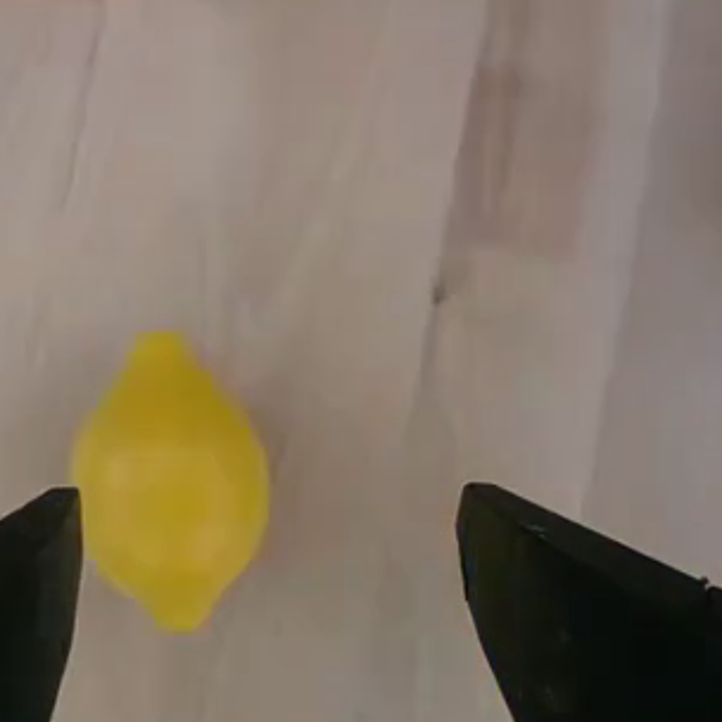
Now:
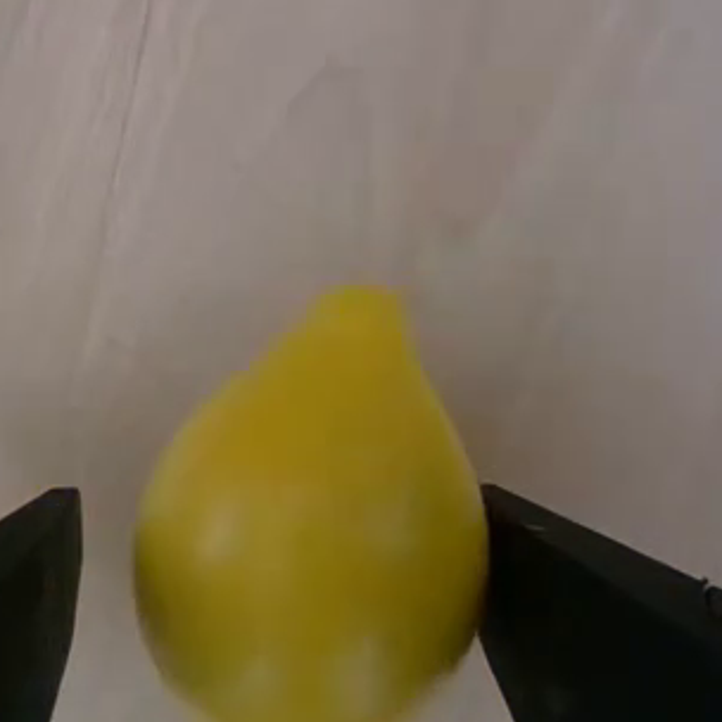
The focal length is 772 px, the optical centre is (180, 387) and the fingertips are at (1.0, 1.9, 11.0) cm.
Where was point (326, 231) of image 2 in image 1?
[181, 299]
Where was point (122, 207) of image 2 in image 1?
[53, 285]
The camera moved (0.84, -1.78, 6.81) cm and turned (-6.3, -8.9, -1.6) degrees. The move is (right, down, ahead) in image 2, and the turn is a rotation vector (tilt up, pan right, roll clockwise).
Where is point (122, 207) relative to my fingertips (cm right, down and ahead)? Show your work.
In image 1: (53, 285)
Lens distortion: small
Without the rotation = (53, 285) rotated by (6.3, 8.9, 1.6) degrees = (177, 197)
Shift in x = 177 - 122 = 55 px
Pixels from centre = 177 - 180 = -3 px
Depth = (focal length * move right - pixels from centre * move ahead) / shift = (772 * 0.84 - (-3) * 6.81) / 55 = (648.48 - (-20.43)) / 55 = 668.91 / 55 = 12.2 cm
Right of the camera = (x - centre x) * depth / focal length = (122 - 180) * 12.2 / 772 = -0.9 cm
Down from the camera = (y - centre y) * depth / focal length = (207 - 387) * 12.2 / 772 = -2.8 cm
Offset = (right, down, depth) - fingertips = (-0.9, -2.8, 12.2) - (1.0, 1.9, 11.0) = (-1.9, -4.7, 1.2) cm
Between the fingers? no
